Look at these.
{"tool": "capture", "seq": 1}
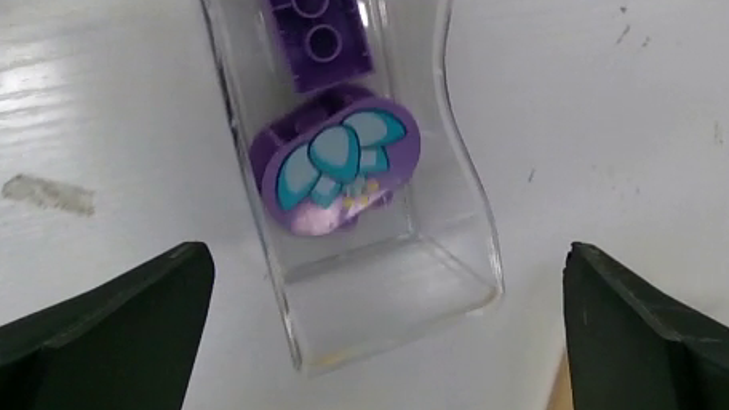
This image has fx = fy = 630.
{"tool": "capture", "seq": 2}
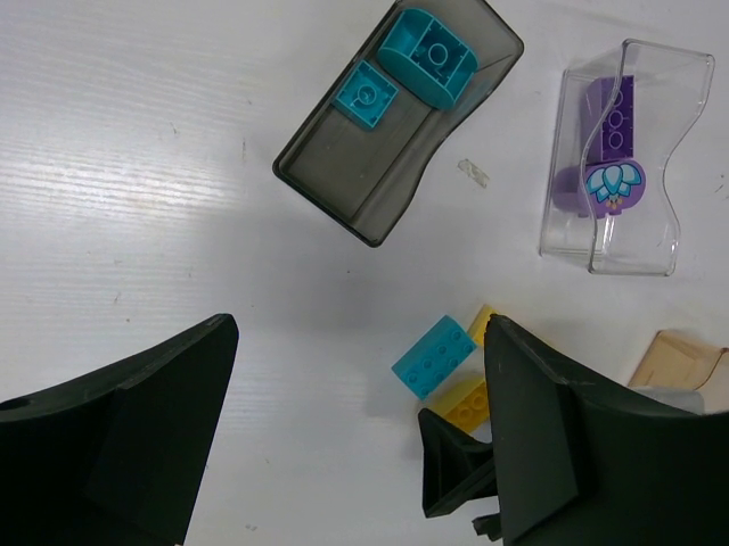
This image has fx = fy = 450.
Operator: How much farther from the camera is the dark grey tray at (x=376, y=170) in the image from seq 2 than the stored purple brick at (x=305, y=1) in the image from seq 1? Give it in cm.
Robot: 11.2
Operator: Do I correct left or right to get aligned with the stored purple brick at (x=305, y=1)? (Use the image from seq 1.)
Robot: left
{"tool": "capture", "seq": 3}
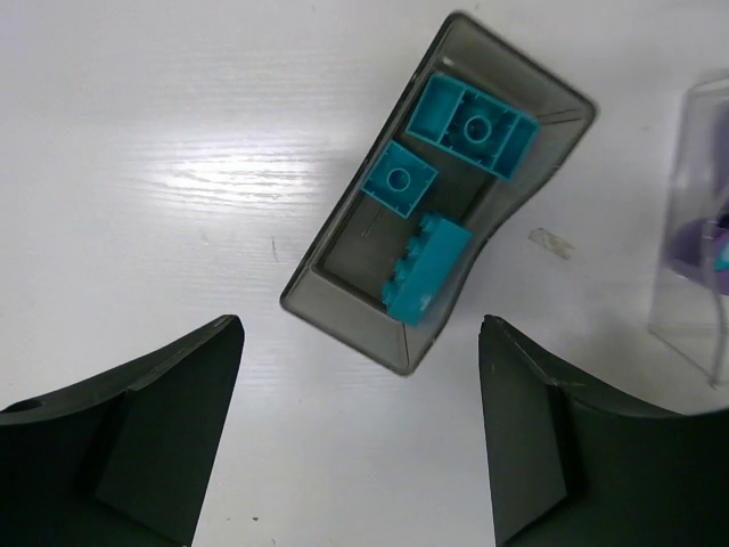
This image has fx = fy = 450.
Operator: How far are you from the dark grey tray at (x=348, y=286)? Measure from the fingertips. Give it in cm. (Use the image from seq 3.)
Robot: 14.3
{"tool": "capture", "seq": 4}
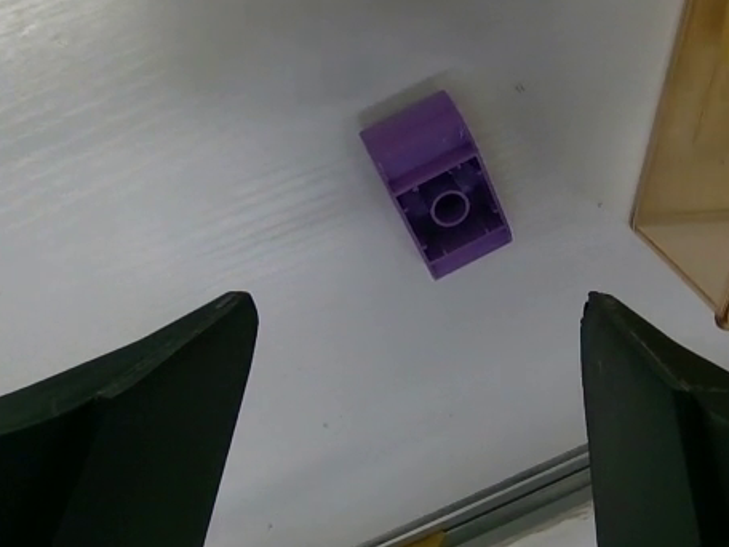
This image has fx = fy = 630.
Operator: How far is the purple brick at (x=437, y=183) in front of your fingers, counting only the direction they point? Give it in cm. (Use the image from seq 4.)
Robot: 6.2
